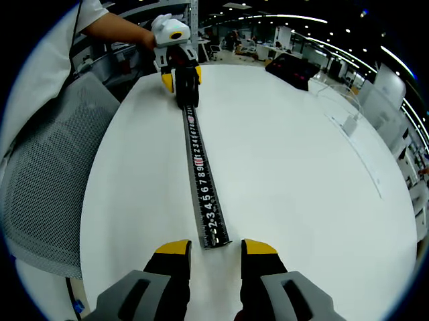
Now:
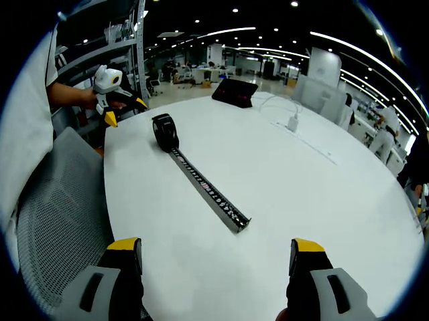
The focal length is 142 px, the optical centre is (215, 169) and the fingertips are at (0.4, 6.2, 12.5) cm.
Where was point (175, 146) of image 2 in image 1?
[192, 104]
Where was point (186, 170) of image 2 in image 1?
[188, 134]
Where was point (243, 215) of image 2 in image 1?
[225, 229]
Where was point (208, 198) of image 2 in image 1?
[193, 182]
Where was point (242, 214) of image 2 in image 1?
[224, 226]
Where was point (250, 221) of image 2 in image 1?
[231, 242]
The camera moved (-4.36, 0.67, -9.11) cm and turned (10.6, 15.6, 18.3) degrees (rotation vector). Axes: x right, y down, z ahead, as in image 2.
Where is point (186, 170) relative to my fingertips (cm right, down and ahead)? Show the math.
Same point in image 1: (188, 134)
Lens distortion: small
Corrected for the turn = (188, 134) rotated by (-10.6, -15.6, -18.3) degrees = (140, 176)
Parallax in x = 140 − 186 = -46 px
Pixels from centre = 140 − 215 = -75 px
Depth = (focal length × move right − pixels from centre × move ahead) / parallax = (142 × (-4.36) − (-75) × (-9.11)) / (-46) = (-619.12 − 683.25) / (-46) = -1302.37 / (-46) = 28.3 cm
Right of the camera ≈ -6.0 cm
Down from the camera ≈ 0.1 cm
From the fingertips = (right, down, depth) − fingertips = (-6.0, 0.1, 28.3) − (0.4, 6.2, 12.5) = (-6.4, -6.1, 15.8) cm
Between the fingers? no
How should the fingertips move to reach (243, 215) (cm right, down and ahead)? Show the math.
Same point in image 1: (225, 229)
Lens distortion: small
Corrected for the turn = (225, 229) rotated by (-10.6, -15.6, -18.3) degrees = (211, 262)
Parallax in y = 262 − 215 = 47 px
Pixels from centre = 262 − 169 = 93 px
Depth = (focal length × move down − pixels from centre × move ahead) / parallax = (142 × 0.67 − 93 × (-9.11)) / 47 = (95.14 − (-847.23)) / 47 = 942.37 / 47 = 20.1 cm
Right of the camera ≈ 4.1 cm
Down from the camera ≈ 6.8 cm
From the fingertips = (right, down, depth) − fingertips = (4.1, 6.8, 20.1) − (0.4, 6.2, 12.5) = (3.7, 0.6, 7.6) cm
Between the fingers? no
